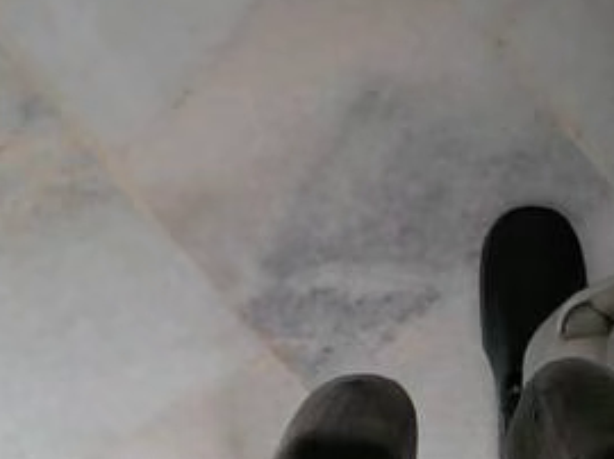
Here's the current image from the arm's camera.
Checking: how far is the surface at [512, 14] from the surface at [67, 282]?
14.2 inches
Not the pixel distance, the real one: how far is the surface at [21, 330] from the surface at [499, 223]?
13.8 inches
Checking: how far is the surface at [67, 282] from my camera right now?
26.7 inches
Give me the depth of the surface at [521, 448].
3.6 inches
